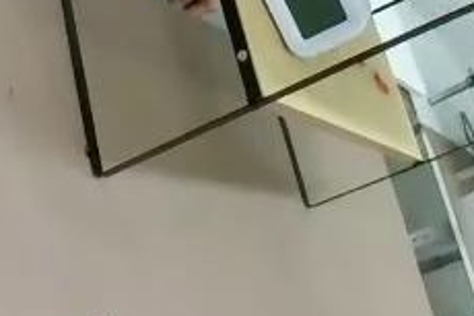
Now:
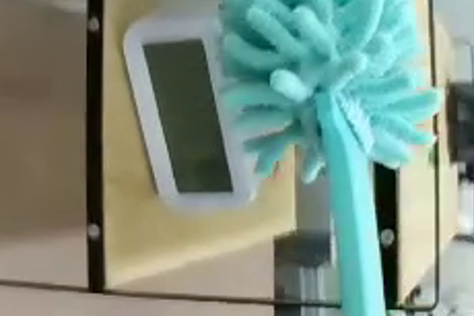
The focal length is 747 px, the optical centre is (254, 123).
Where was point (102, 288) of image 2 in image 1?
[257, 98]
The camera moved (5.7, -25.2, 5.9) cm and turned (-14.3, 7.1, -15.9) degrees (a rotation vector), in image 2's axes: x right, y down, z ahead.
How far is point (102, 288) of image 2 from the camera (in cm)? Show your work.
In image 1: (257, 98)
Lens distortion: small
Without the rotation = (257, 98) rotated by (14.3, -7.1, 15.9) degrees = (197, -104)
Shift in y = -104 - 288 = -392 px
Pixels from centre = -104 - 123 = -227 px
Depth = (focal length · move down - pixels from centre · move ahead) / shift = (747 · (-25.2) - (-227) · 5.9) / (-392) = (-18824.4 - (-1339.3)) / (-392) = -17485.1 / (-392) = 44.6 cm
